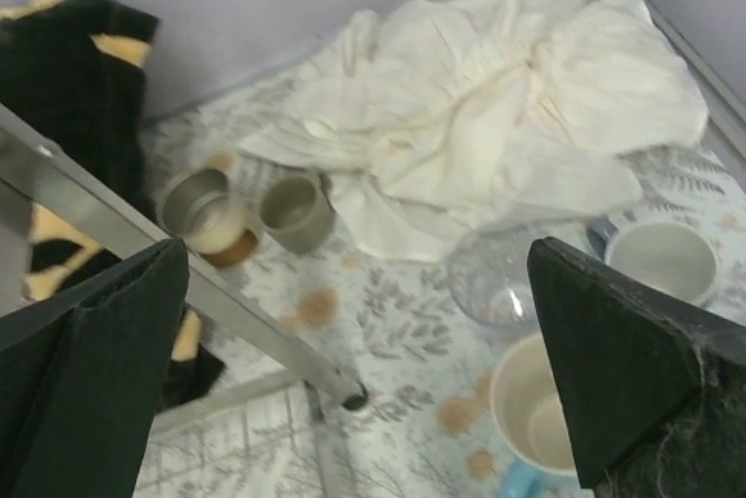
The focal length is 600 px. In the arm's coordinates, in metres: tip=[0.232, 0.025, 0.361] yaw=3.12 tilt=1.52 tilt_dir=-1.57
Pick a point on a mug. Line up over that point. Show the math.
Mug: at (526, 405)
Spot straight below the gripper: (506, 467)
Gap right in the picture ≈ 0.014 m
Gap up in the picture ≈ 0.046 m
Picture right, in the arm's axes = (cos(yaw), sin(yaw)) = (cos(3.12), sin(3.12)) = (-1.000, 0.022)
Picture up, in the arm's axes = (-sin(yaw), cos(yaw)) = (-0.022, -1.000)
Move = gap right × picture right + gap up × picture up = 0.014 × (-1.000, 0.022) + 0.046 × (-0.022, -1.000) = (-0.015, -0.046) m
New position = tip + move = (0.232, 0.025) + (-0.015, -0.046) = (0.217, -0.021) m
Distance to move = √((-0.015)² + (-0.046)²) = 0.048 m
Already lined up (within 0.02 m)? 0.048 ≥ 0.02, so no
